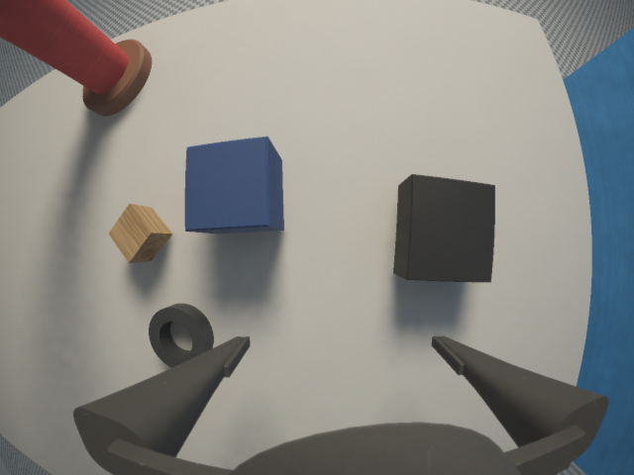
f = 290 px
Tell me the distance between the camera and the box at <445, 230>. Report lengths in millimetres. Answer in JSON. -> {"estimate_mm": 173}
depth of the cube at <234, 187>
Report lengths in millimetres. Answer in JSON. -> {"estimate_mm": 166}
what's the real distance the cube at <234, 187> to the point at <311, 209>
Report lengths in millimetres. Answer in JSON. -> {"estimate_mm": 70}
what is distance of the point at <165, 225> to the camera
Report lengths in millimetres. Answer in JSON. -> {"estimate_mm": 225}
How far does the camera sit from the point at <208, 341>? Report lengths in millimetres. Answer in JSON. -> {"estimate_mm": 210}
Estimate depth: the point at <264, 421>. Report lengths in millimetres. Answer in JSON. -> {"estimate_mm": 218}
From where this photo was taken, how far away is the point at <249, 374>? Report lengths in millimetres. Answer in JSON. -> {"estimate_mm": 220}
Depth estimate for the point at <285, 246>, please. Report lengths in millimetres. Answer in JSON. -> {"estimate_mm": 220}
